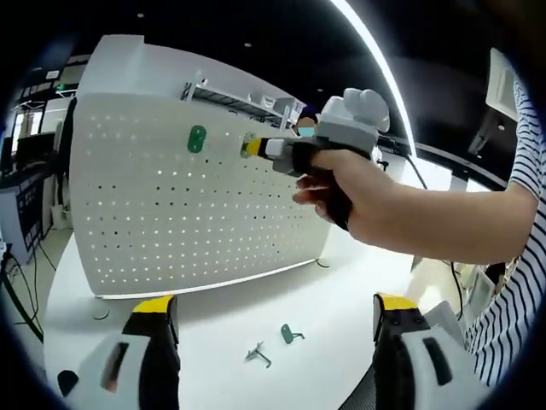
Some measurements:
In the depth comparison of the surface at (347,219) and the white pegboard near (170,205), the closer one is the surface at (347,219).
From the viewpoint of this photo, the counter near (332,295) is 0.460 m away.
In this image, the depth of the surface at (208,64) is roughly 1.947 m.
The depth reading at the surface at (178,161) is 0.247 m.
